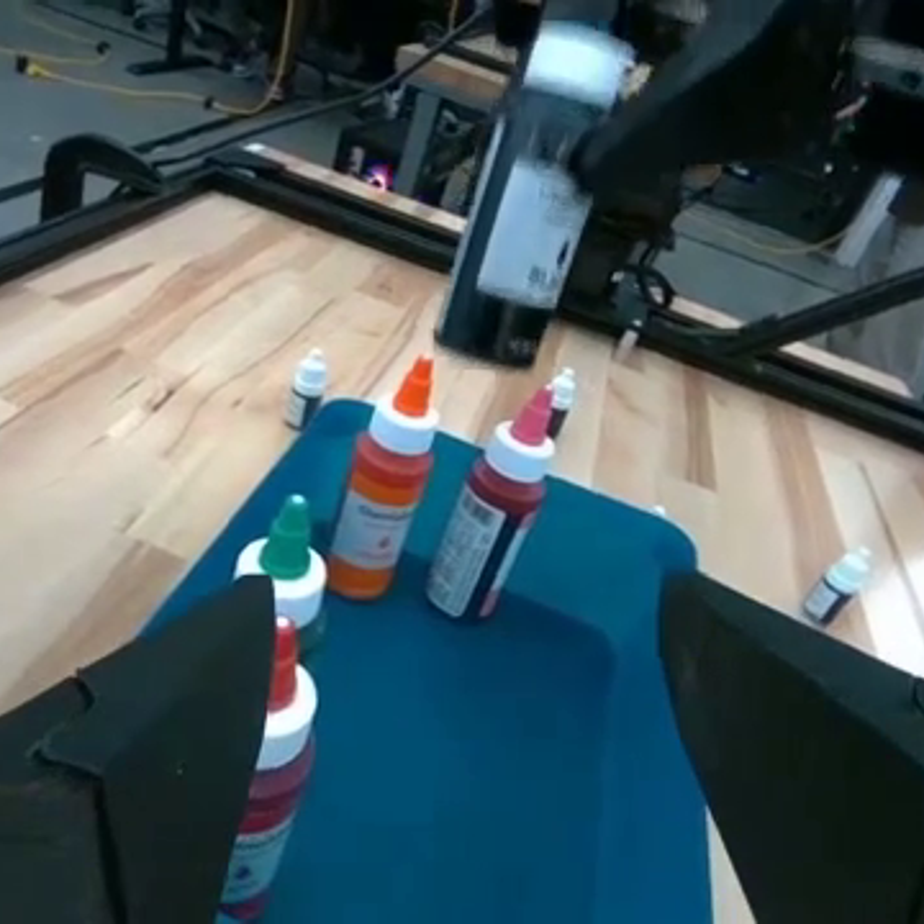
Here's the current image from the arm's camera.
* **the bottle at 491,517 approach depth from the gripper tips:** 24.0 centimeters
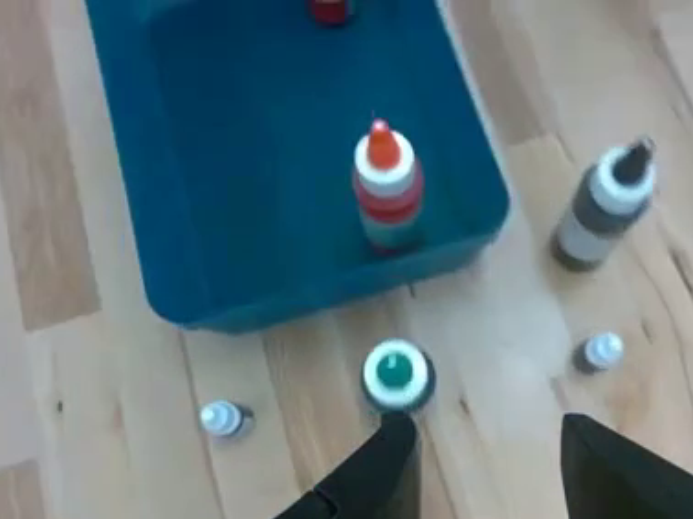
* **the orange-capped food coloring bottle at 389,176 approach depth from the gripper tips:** 17.7 centimeters
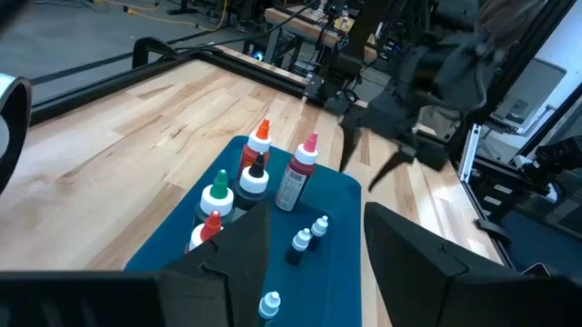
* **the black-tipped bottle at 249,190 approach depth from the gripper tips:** 17.2 centimeters
